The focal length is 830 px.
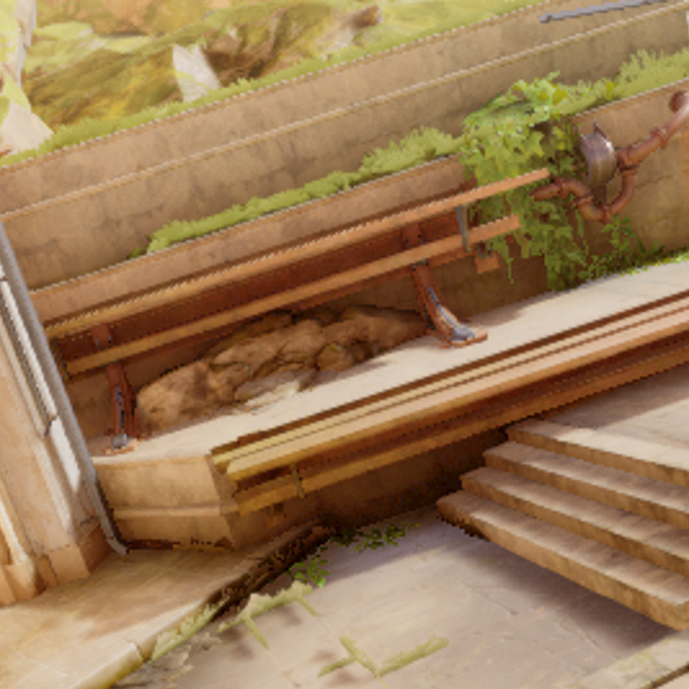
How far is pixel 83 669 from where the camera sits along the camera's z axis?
6140 millimetres

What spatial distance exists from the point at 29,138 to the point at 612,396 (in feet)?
32.4

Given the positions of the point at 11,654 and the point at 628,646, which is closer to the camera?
the point at 628,646

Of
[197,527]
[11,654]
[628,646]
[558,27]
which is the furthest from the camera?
[558,27]

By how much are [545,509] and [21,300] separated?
5325 mm

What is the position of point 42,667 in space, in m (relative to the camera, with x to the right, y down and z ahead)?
(-2.56, 2.73, 6.42)

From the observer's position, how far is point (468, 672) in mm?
5297

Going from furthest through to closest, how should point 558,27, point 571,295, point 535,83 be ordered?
point 558,27
point 535,83
point 571,295

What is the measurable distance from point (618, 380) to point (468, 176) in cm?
363

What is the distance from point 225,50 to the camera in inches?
607

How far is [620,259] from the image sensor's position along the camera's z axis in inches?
441

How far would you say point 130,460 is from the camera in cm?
834

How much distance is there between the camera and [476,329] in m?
10.1

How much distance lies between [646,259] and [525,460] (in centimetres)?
464

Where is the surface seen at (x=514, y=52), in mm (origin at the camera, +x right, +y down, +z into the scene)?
(2223, -3863, 12463)

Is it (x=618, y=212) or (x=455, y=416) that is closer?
(x=455, y=416)

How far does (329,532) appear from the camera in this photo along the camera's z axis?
318 inches

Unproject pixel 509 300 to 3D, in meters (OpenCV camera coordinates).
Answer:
(2.03, -0.47, 11.06)

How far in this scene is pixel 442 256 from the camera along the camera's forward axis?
10808mm

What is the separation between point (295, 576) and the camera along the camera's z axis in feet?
24.1

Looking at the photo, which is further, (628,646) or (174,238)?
(174,238)

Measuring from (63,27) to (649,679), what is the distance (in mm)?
20128

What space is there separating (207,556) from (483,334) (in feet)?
12.6
